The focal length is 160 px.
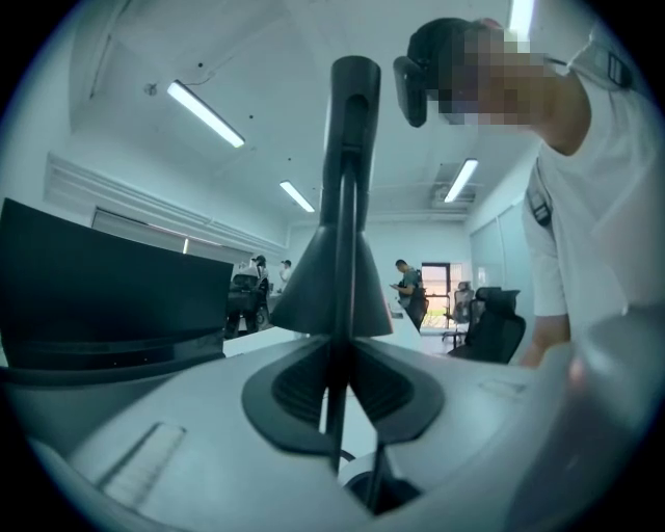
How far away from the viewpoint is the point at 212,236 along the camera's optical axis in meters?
2.812

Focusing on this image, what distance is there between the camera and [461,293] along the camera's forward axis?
2698 millimetres

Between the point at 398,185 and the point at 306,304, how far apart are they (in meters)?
4.126

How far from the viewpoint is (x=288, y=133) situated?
2169 mm

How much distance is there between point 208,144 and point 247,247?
2.530 meters

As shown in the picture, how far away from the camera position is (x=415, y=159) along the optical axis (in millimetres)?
2606

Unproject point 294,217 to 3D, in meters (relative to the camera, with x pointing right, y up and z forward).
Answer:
(-1.312, 1.465, 4.988)

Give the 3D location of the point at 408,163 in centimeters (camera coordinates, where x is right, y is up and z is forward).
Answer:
(153.6, 202.6, 273.4)

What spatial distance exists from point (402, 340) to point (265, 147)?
3576mm

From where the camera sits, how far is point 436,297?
11.869ft

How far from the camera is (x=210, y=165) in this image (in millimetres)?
2455

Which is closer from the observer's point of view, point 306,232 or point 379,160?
point 379,160

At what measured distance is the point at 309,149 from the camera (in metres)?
2.535

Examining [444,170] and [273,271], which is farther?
[273,271]

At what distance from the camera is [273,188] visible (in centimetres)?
361.3

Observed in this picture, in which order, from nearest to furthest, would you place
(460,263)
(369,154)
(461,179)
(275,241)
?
(369,154) → (461,179) → (460,263) → (275,241)

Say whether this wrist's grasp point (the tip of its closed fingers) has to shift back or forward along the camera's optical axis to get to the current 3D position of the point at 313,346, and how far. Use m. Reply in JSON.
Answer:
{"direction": "back", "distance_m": 0.023}

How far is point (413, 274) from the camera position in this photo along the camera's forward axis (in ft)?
8.187

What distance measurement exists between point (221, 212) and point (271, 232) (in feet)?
5.475

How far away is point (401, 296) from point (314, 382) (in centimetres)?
285.0

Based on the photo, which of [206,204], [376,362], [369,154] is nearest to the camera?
[376,362]

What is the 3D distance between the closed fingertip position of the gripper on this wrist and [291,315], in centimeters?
4.2

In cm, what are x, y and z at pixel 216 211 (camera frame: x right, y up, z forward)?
(-245.7, 105.5, 273.8)

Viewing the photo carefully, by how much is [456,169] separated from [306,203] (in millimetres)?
3492

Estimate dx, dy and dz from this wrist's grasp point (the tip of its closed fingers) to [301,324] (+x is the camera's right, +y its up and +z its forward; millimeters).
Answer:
(-32, 7, -1)

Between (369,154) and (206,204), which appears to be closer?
(369,154)

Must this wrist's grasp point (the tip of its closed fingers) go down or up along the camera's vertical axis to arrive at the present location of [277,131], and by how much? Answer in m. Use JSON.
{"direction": "up", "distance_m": 2.259}
